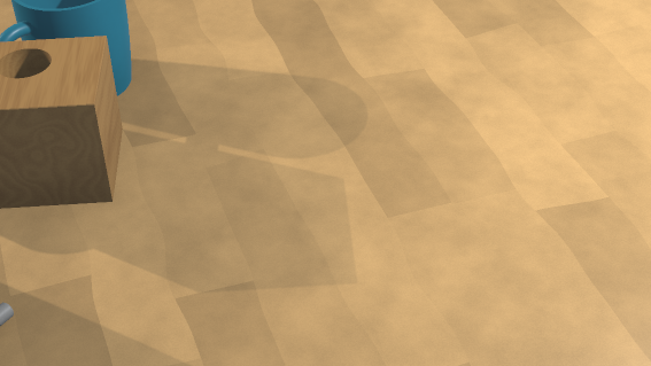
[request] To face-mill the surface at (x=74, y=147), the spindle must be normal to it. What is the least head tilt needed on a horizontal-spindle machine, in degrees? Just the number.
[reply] 0
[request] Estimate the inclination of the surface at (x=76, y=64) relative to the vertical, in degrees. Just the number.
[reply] 90
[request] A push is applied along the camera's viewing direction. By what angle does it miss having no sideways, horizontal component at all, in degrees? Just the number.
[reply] 51
